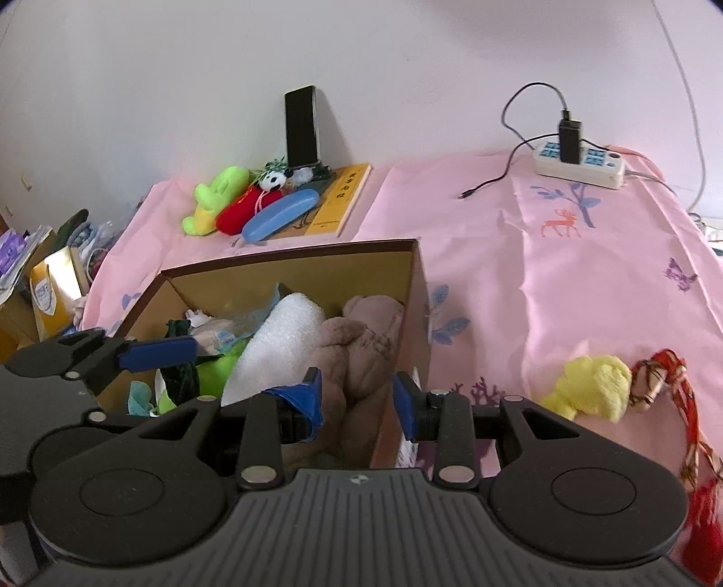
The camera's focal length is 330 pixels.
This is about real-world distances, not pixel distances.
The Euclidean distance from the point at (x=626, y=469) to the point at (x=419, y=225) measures 44.9 centimeters.
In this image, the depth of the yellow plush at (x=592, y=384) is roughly 20.0 centimeters.
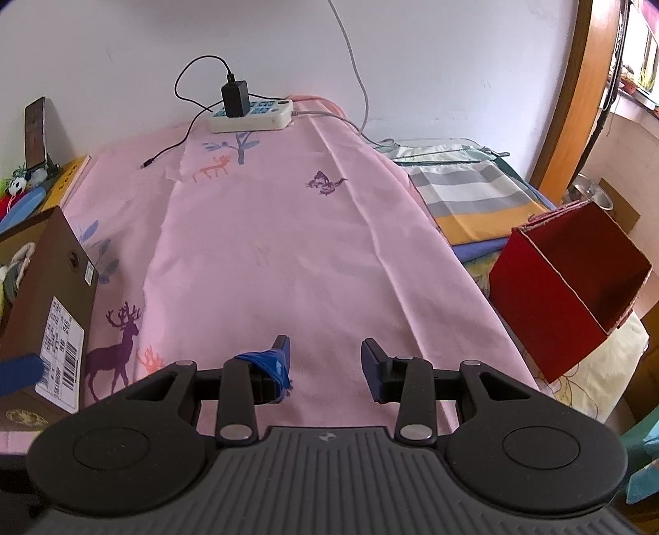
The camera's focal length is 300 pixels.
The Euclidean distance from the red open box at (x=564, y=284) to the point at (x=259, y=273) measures 34.5 centimeters.
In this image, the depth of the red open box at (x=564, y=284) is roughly 28.2 centimeters.
